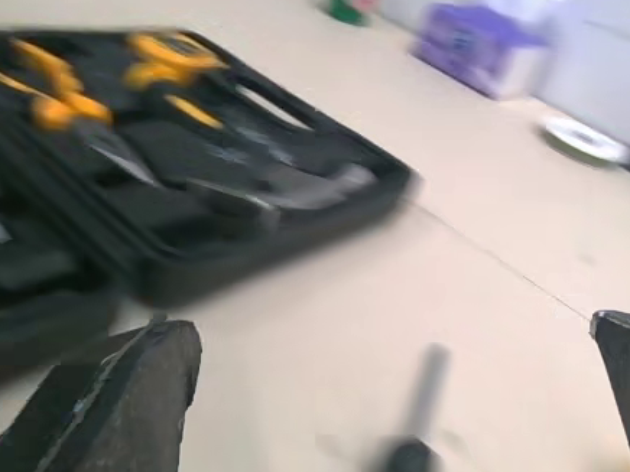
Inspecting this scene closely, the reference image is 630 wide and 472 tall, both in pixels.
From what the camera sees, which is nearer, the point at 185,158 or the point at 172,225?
the point at 172,225

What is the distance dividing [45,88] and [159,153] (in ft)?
0.28

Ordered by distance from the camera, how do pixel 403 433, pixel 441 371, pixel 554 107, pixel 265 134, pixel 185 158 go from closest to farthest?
pixel 403 433 → pixel 441 371 → pixel 185 158 → pixel 265 134 → pixel 554 107

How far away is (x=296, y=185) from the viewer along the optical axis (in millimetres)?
303

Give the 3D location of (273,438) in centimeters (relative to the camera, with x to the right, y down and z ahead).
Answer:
(-1.5, 7.1, 19.7)

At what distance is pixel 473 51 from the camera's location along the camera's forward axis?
25.15 inches

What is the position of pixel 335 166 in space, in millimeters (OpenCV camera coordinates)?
(13, -41, 341)

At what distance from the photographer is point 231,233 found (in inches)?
10.64

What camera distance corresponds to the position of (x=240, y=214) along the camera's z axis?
0.28 meters

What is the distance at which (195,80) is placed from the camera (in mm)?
394

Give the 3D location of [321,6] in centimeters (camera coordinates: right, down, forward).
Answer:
(0.9, -29.8, 76.0)

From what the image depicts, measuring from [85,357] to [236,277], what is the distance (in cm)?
18.1

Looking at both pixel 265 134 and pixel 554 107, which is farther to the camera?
pixel 554 107

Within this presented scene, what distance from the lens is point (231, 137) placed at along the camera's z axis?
32.7cm

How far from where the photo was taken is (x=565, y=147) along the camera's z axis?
0.57 metres

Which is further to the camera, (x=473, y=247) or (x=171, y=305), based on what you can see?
(x=473, y=247)

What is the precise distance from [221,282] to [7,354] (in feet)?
0.29

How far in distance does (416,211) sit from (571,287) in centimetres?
10.9

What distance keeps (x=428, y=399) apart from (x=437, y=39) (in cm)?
53.8

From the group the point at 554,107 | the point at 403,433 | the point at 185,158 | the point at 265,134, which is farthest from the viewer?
the point at 554,107

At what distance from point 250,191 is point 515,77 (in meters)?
0.48

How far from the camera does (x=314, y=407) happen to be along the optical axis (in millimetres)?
212

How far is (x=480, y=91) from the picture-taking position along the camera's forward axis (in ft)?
2.11
